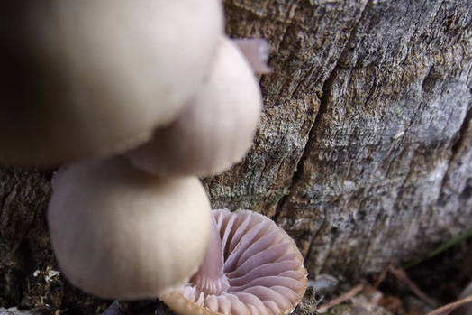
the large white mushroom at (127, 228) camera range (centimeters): 9.0
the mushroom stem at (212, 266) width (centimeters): 0.3
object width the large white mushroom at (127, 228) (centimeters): 1.8
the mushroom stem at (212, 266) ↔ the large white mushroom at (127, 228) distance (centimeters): 2.8
